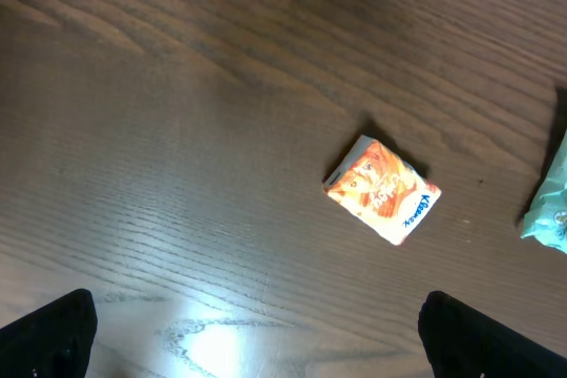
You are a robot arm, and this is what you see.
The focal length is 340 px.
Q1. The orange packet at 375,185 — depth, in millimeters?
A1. approximately 247 mm

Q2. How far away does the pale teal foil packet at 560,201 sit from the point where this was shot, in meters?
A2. approximately 0.280 m

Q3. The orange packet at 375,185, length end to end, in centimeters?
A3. approximately 7.3 cm

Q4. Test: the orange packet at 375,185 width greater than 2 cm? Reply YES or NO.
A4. YES

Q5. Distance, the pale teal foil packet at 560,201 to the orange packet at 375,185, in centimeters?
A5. approximately 17.0 cm

